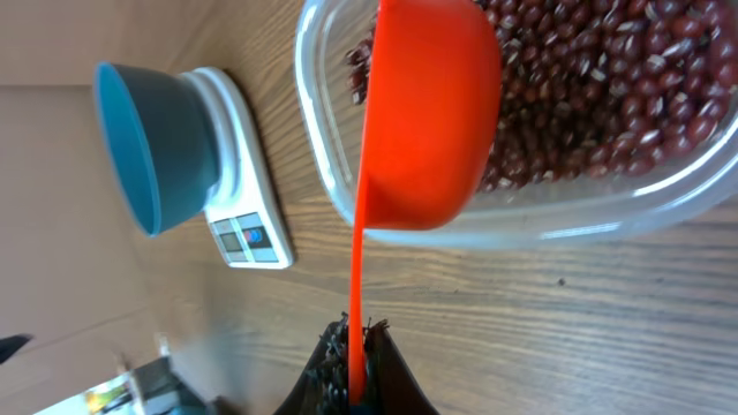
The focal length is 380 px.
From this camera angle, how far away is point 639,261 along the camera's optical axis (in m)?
0.159

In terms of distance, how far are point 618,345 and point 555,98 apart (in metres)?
0.119

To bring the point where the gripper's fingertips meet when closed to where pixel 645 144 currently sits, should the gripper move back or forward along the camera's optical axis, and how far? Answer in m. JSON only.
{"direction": "forward", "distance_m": 0.018}

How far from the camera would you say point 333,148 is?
18.1 cm

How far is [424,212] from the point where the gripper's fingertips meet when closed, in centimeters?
3.7

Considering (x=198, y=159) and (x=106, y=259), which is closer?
(x=198, y=159)

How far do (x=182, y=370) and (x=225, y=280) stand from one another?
58.2 cm

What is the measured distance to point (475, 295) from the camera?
226 millimetres

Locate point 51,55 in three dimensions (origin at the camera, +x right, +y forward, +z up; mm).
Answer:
(-625, 737, 298)

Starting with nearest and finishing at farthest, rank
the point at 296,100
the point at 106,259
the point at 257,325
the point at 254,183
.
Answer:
the point at 296,100 < the point at 254,183 < the point at 257,325 < the point at 106,259

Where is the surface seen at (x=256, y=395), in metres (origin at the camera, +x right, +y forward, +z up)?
(-0.169, 0.574, -0.294)

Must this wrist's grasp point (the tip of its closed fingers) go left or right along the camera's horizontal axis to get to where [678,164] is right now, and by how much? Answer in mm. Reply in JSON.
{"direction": "right", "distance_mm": 91}

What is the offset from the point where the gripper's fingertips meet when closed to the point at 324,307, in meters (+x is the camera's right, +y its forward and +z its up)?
(-0.039, 0.263, -0.062)

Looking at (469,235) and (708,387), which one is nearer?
(469,235)

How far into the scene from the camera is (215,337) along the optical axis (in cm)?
66.3

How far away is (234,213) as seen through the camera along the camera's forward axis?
407 millimetres

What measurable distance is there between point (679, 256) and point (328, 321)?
282 millimetres

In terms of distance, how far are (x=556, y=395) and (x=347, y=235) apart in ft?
0.578

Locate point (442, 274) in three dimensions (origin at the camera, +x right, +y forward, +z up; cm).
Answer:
(4.9, 24.1, -4.4)

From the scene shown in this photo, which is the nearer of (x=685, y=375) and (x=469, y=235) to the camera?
(x=469, y=235)

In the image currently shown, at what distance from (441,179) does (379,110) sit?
23mm

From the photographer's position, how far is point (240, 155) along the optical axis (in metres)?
0.356

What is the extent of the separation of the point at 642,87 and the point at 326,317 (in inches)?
12.23

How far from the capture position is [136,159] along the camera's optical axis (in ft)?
1.391

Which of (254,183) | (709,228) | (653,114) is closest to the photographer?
(653,114)

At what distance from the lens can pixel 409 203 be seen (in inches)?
3.77

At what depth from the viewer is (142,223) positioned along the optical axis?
1.301 feet
